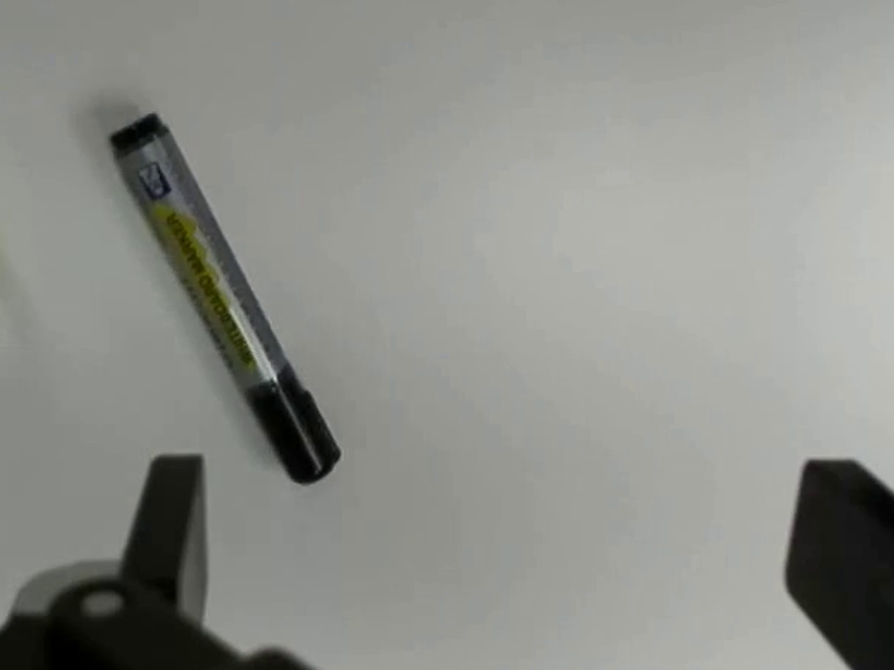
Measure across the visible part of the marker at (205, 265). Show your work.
Real span: about 12.7 cm
Endpoints: (130, 125), (319, 478)
Span in the image = sqrt((319 - 130)^2 + (478 - 125)^2) = 400 px
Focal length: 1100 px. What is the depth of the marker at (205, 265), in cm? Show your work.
Distance from the camera = focal length * real span / span in the image = 1100 * 12.7 / 400 = 34.9 cm
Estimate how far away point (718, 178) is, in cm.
35.4
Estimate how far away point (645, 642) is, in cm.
40.6
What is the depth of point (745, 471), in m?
0.39
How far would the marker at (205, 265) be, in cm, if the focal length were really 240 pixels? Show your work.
Distance from the camera = focal length * real span / span in the image = 240 * 12.7 / 400 = 7.6 cm
